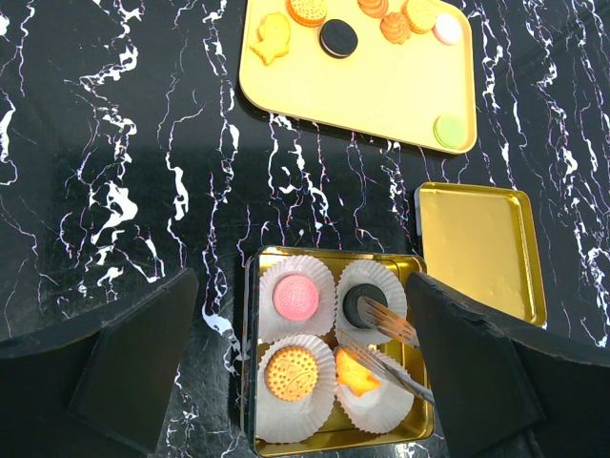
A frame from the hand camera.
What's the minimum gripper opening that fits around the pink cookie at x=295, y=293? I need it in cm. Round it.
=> 4 cm
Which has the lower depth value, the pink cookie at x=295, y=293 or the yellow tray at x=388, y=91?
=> The pink cookie.
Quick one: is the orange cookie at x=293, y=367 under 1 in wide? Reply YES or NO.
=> NO
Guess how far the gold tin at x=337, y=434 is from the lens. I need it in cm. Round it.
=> The gold tin at x=337, y=434 sits about 34 cm away.
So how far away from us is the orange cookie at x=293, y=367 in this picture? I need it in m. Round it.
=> 0.34 m.
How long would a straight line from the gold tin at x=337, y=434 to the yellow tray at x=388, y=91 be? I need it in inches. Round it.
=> My estimate is 15 in.
